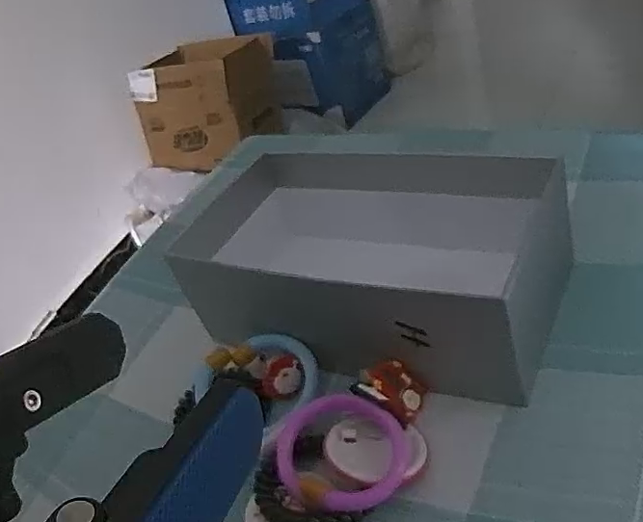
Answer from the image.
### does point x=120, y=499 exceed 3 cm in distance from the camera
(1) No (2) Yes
2

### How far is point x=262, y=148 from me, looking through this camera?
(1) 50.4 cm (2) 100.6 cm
1

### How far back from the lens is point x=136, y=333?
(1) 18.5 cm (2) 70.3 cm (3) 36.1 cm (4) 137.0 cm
3

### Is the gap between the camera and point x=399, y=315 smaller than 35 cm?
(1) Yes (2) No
1

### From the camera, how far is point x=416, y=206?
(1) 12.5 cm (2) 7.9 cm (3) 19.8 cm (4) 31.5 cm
4

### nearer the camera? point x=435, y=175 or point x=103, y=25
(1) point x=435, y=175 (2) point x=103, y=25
1

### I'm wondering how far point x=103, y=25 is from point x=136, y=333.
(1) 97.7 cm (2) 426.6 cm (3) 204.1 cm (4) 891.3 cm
1

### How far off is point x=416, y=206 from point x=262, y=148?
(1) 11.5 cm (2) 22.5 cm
2

